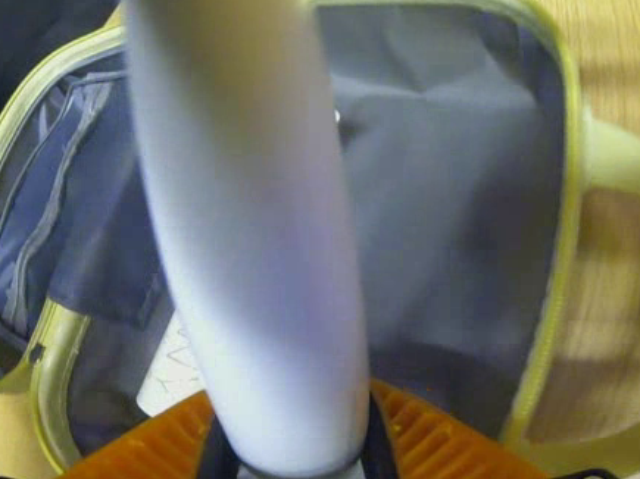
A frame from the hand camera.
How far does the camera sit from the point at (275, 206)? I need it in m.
0.074

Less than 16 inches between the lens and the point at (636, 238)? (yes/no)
yes

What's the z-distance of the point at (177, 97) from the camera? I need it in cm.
6.4

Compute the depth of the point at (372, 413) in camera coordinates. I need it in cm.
12.3

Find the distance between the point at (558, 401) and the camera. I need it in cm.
18.0

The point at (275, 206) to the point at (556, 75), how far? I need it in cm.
16.6

